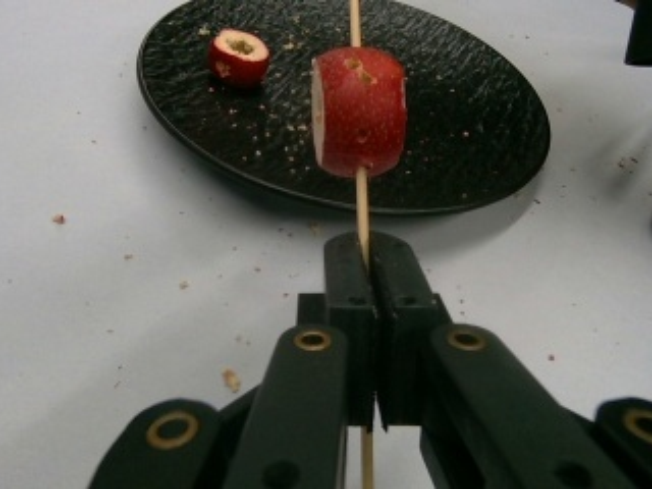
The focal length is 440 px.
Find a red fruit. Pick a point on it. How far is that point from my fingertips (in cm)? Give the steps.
Where the fingertips would meet: at (355, 274), depth ≈ 11.4 cm
Red fruit: at (357, 76), depth ≈ 9.3 cm
Ahead = object depth − fingertip depth = 9.3 − 11.4 = -2.1 cm
Right of the fingertips ≈ -0.1 cm
Down from the fingertips ≈ -4.3 cm
Total distance = √(ahead² + right² + down²) = √((-2.1)² + (-0.1)² + (-4.3)²) = 4.8 cm
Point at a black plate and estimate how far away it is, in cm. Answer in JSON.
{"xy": [477, 119], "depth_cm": 23.6}
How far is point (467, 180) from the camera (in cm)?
19.2
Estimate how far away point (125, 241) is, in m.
0.165
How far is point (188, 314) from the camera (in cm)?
14.9
